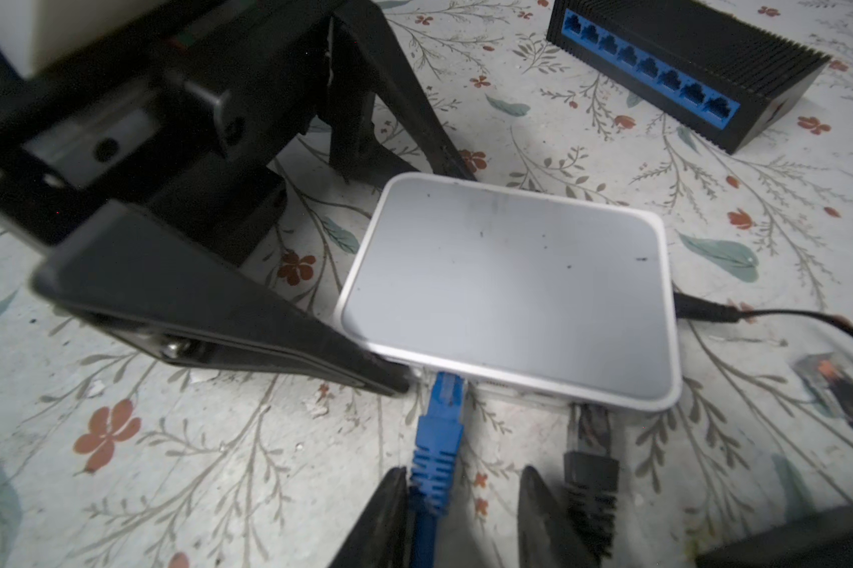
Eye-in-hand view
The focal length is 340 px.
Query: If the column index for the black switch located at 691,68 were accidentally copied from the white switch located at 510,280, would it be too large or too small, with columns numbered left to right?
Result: too small
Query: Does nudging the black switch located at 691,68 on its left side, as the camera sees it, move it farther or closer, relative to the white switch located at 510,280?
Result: farther
